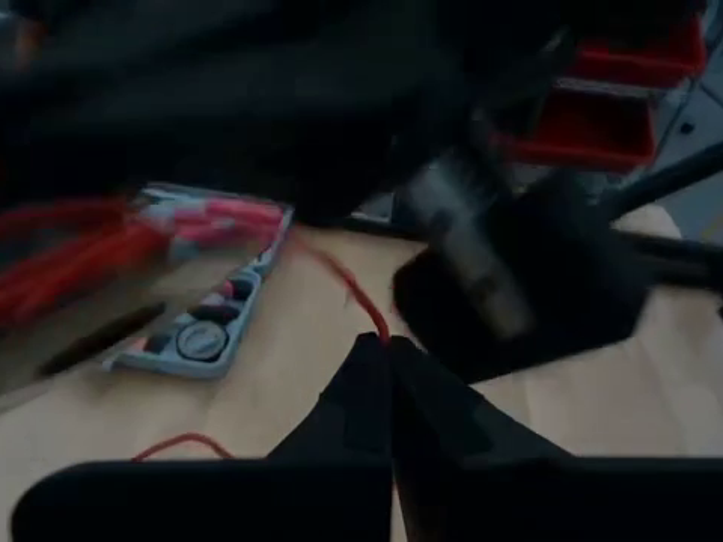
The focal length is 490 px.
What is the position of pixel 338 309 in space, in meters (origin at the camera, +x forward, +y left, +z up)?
(0.484, 0.024, -0.038)

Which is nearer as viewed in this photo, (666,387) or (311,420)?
(311,420)

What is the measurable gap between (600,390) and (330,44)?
17.12 inches

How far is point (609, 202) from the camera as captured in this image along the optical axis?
526 mm

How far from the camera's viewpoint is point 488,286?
125 millimetres

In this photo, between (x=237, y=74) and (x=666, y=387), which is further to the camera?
(x=666, y=387)

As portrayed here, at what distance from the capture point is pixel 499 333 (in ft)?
0.423

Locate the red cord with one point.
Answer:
(366, 303)

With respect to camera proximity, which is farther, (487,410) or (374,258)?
(374,258)

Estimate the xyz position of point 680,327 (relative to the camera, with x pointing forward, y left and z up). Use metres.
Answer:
(0.518, -0.334, -0.059)

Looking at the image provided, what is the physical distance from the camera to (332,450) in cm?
5.9

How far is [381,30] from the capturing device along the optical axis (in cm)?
10.0

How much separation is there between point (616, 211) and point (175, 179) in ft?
1.754

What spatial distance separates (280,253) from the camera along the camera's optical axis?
54.2cm

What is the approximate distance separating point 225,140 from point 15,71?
32mm

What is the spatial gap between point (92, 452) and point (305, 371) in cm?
17.1

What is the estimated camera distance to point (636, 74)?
1657 mm

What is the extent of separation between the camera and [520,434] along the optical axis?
0.064m
